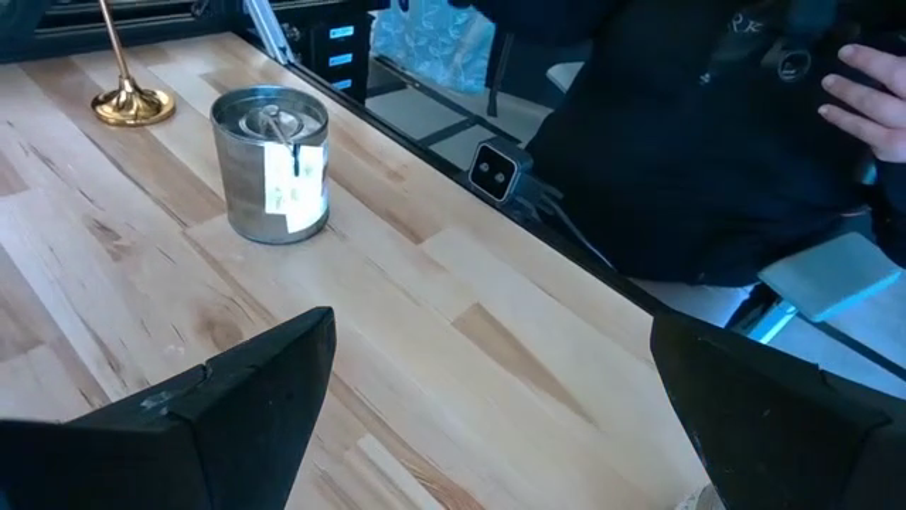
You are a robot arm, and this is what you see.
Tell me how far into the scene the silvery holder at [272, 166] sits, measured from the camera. 29.9 cm.
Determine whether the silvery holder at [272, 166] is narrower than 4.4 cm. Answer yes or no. no
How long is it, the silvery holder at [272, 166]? around 11.5 cm
